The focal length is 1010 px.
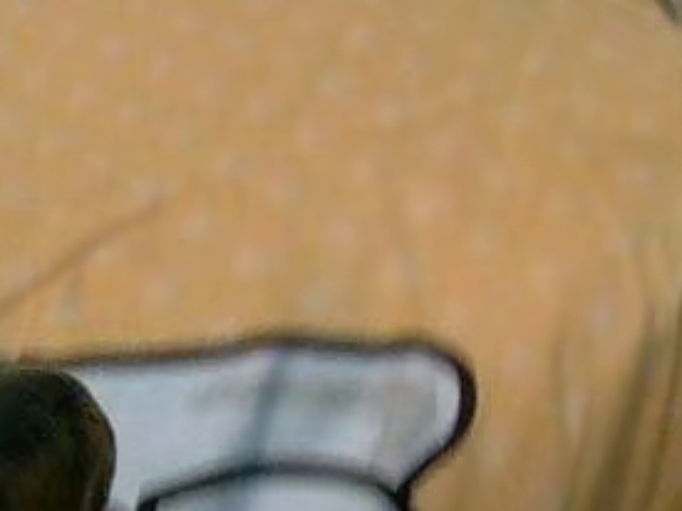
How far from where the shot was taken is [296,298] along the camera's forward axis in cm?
30.9

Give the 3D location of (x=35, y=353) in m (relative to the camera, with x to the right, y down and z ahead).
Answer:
(-0.088, 0.029, 0.290)

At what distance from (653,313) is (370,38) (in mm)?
153

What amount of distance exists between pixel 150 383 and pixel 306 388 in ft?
0.148

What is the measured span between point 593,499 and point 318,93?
0.171m

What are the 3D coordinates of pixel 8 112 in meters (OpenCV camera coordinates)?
(-0.117, -0.050, 0.363)

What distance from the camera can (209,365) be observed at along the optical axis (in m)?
0.293

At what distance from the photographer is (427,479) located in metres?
0.292

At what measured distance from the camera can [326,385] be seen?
0.968 feet

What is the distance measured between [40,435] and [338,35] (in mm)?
326

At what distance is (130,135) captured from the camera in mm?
354

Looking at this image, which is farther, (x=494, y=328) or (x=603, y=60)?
(x=603, y=60)

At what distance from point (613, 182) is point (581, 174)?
1.1cm

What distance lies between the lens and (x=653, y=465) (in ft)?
1.060

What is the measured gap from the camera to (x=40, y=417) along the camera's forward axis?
89 millimetres

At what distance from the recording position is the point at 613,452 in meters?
0.314

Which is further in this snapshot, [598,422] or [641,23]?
[641,23]

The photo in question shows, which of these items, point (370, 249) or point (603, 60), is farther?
point (603, 60)

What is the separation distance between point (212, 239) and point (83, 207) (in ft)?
0.145

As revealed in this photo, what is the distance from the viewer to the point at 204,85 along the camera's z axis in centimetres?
37.4

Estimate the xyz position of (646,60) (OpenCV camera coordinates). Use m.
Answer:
(0.115, -0.073, 0.391)
